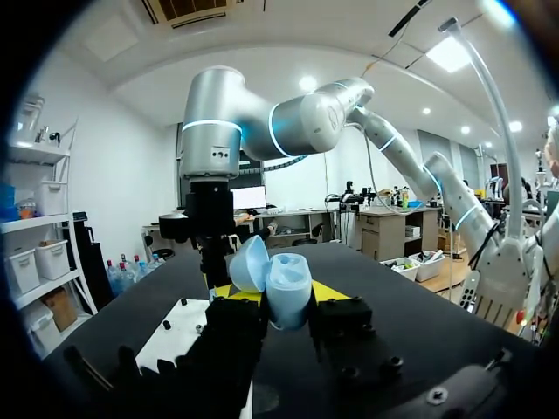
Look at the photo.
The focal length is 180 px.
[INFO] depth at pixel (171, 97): 177.4 centimeters
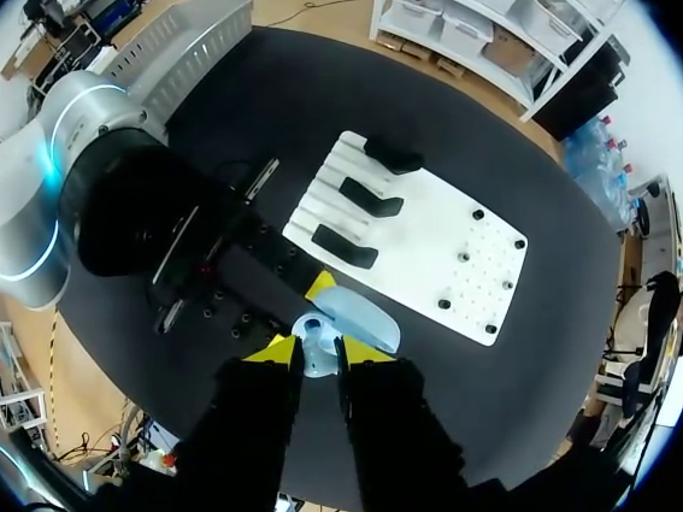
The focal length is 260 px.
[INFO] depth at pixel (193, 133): 28.7 centimeters
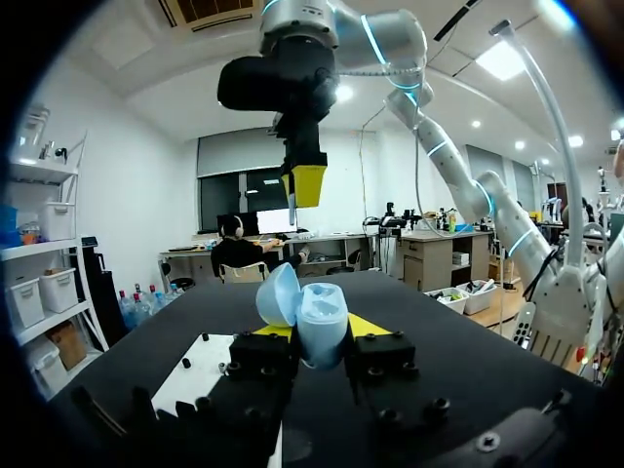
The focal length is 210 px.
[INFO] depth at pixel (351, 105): 231.5 centimeters
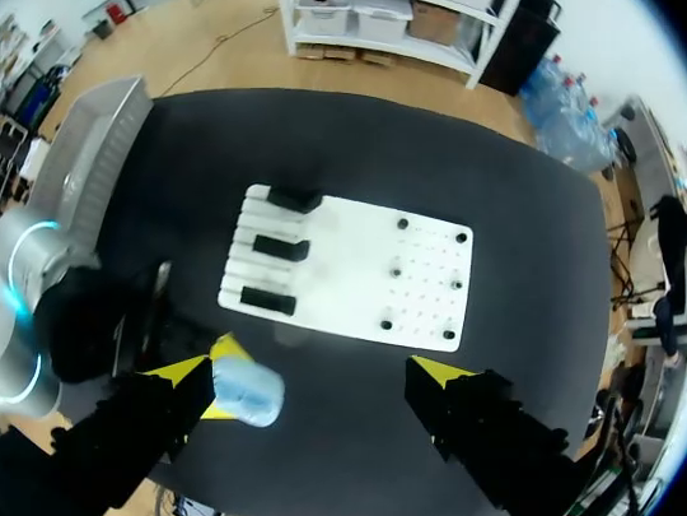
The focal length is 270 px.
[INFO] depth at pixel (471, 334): 30.3 centimeters
